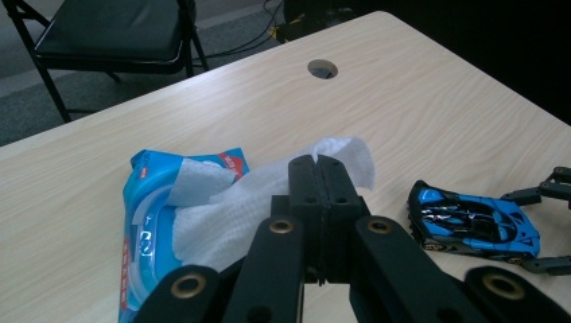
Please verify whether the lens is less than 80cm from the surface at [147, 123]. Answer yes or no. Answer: Yes.
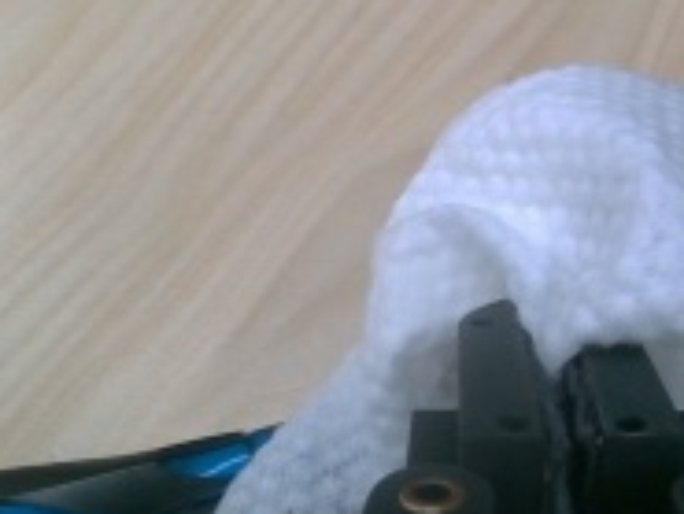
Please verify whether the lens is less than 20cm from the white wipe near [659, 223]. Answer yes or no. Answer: Yes.
